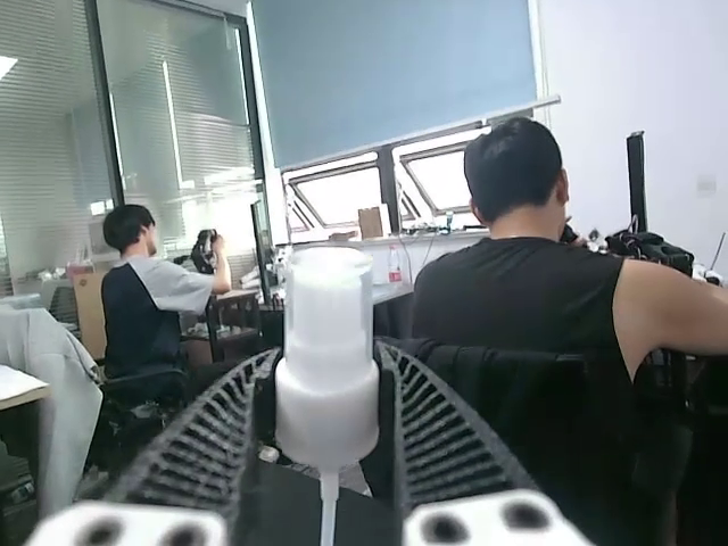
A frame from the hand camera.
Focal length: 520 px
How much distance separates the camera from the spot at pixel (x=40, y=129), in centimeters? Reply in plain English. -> Looks like 271 centimetres.
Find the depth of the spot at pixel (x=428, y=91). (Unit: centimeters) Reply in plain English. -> It's roughly 258 centimetres from the lens.
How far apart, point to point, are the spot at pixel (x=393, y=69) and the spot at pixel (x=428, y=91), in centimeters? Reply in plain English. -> Straight line: 25 centimetres.
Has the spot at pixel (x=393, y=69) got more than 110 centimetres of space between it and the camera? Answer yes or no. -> yes
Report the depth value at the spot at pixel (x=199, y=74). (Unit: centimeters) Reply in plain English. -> 327 centimetres from the camera.
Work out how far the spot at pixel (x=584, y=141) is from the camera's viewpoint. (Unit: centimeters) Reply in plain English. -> Looks like 214 centimetres.
